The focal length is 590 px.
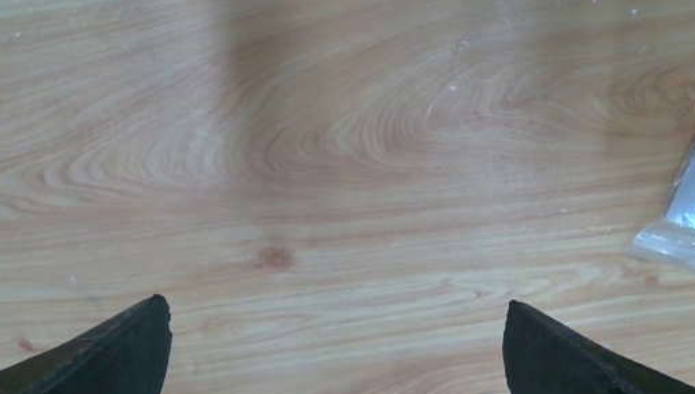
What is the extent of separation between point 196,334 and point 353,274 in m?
0.083

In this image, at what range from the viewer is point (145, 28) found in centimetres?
23.7

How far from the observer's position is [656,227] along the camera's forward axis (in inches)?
11.11

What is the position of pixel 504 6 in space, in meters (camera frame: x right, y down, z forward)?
(0.063, -0.076, 0.244)

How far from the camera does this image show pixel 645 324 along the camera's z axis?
30.1 centimetres

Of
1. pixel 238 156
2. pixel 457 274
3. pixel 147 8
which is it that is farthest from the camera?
pixel 457 274

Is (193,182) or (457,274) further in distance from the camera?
(457,274)

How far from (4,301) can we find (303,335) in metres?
0.142

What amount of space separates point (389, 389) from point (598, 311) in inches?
4.48

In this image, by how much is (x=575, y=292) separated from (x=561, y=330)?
188 mm

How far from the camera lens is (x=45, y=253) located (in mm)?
266

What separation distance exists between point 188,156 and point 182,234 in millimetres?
37

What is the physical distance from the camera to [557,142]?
265mm

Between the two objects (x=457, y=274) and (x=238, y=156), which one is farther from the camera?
(x=457, y=274)

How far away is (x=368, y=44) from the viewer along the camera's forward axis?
9.66 inches

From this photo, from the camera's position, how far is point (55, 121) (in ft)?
0.810

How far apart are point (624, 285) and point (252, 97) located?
201mm

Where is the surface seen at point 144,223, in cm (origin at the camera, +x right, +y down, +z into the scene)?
(-9.1, 1.2, 26.4)

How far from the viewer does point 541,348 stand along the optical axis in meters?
0.122

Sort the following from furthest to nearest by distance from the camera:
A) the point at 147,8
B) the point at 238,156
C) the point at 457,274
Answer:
the point at 457,274 > the point at 238,156 > the point at 147,8

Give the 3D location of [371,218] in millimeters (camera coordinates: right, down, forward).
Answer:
(11, 10, 271)

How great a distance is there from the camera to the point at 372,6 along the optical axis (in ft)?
0.790

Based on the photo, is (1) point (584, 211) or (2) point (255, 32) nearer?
(2) point (255, 32)
